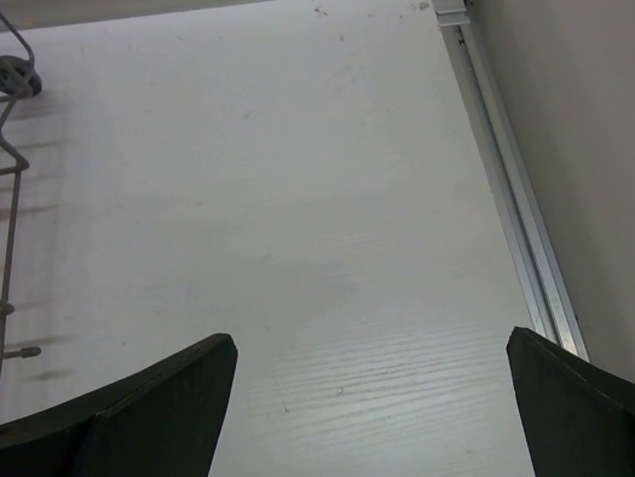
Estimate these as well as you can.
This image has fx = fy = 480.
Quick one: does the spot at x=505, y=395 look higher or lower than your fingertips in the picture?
lower
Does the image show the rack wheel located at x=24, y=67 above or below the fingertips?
above
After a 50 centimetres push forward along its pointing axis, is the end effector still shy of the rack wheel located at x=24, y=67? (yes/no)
no
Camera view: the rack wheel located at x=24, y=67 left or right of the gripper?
left
